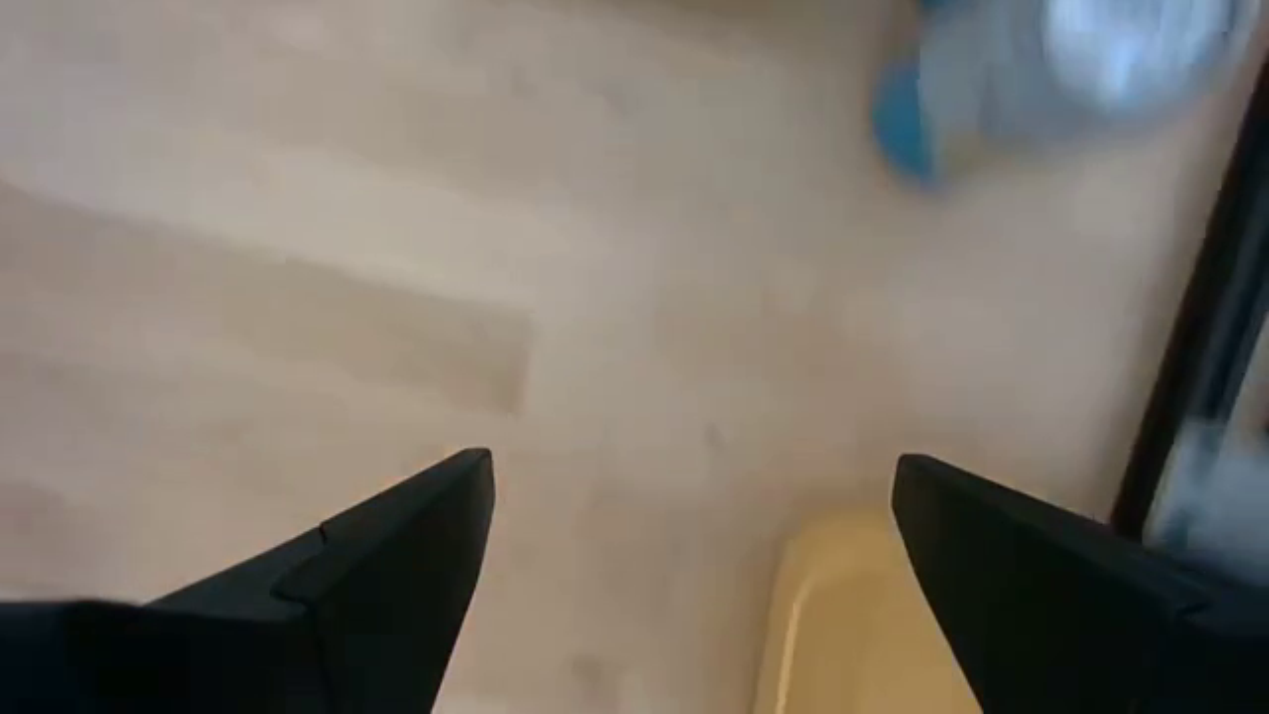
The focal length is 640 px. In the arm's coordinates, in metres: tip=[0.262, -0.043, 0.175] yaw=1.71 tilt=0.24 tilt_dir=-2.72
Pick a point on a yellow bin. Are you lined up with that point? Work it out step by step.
Yellow bin: at (857, 655)
Where the gripper would land: (687, 350)
Gap right in the picture ≈ 0.083 m
Gap up in the picture ≈ -0.146 m
Picture right, in the arm's axes = (cos(yaw), sin(yaw)) = (cos(1.71), sin(1.71)) = (-0.139, 0.990)
Picture up, in the arm's axes = (-sin(yaw), cos(yaw)) = (-0.990, -0.139)
Move = gap right · picture right + gap up · picture up = 0.083 · (-0.139, 0.990) + (-0.146) · (-0.990, -0.139) = (0.133, 0.102) m
New position = tip + move = (0.262, -0.043) + (0.133, 0.102) = (0.395, 0.059) m
Length of the move = √(0.133² + 0.102²) = 0.168 m
Lined up (within 0.02 m)? 0.168 ≥ 0.02, so no
